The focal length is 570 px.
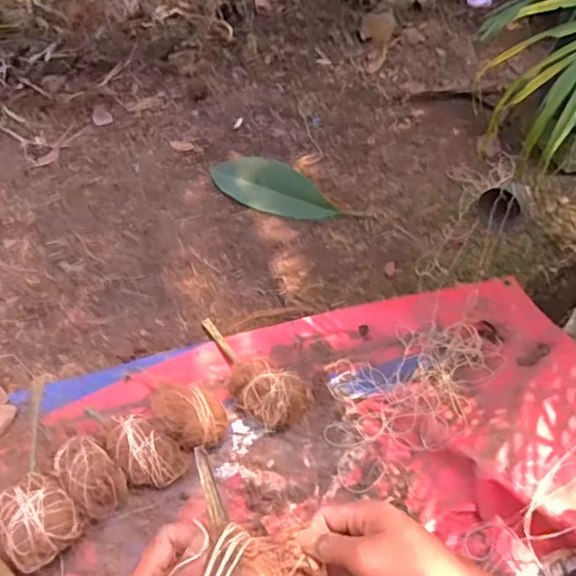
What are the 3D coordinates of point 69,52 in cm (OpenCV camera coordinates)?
(-59.5, -64.1, 156.1)

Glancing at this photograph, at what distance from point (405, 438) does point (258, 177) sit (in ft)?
2.058

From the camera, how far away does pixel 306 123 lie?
1.322m

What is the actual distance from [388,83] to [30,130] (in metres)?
0.866

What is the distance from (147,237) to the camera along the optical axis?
42.85 inches

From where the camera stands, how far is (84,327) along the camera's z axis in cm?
94.1

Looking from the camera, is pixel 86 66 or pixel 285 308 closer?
pixel 285 308

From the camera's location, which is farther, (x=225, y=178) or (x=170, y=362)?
(x=225, y=178)

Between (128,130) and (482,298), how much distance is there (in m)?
0.888

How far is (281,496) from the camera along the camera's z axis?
725mm

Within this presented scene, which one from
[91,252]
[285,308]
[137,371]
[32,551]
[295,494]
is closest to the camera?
[32,551]

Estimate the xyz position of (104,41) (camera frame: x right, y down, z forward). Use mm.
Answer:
(-511, -685, 1593)

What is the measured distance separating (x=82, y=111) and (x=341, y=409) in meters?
1.014

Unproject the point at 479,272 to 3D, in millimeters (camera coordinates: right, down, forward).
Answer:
(327, -27, 979)

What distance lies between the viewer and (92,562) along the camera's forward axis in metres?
0.677

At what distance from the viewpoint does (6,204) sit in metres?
1.168

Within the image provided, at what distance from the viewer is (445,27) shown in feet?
5.124

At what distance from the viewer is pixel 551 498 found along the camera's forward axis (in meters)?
0.636

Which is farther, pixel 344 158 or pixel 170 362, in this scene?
pixel 344 158

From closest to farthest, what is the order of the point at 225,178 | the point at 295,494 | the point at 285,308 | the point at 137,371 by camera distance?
the point at 295,494 → the point at 137,371 → the point at 285,308 → the point at 225,178

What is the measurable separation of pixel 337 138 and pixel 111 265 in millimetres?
575

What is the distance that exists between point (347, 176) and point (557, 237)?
418 mm

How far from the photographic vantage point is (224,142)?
128.4 centimetres
